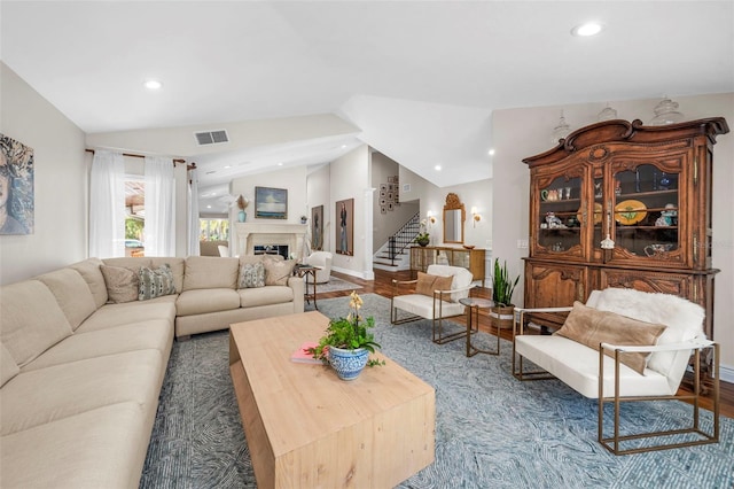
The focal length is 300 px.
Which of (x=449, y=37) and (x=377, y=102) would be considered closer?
(x=449, y=37)

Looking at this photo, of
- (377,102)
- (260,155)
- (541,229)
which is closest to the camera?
(541,229)

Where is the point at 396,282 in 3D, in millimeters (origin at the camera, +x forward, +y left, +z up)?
(3795, -370, -486)

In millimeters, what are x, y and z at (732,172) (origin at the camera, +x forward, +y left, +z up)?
(2561, -3119, 612)

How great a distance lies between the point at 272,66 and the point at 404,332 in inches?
126

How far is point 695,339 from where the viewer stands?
6.12 ft

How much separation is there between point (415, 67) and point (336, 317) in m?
3.23

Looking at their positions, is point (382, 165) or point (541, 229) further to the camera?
point (382, 165)

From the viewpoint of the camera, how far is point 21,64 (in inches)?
88.1

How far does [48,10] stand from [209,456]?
2739mm

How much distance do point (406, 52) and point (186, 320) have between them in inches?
136

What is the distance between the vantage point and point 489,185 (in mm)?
6793

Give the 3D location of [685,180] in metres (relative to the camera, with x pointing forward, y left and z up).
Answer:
(2.41, -2.56, 0.51)

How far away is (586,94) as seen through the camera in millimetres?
3049

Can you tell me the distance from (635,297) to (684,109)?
6.50ft

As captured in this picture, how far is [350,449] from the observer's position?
1295mm

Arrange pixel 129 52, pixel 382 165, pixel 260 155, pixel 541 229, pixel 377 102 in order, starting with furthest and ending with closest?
1. pixel 382 165
2. pixel 260 155
3. pixel 377 102
4. pixel 541 229
5. pixel 129 52

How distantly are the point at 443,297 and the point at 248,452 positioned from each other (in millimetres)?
2386

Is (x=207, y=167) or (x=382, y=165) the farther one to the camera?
(x=382, y=165)

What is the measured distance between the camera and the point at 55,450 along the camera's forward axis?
3.50ft

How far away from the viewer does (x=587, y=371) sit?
6.01 feet

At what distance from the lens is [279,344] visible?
2.19m

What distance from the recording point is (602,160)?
2.82m
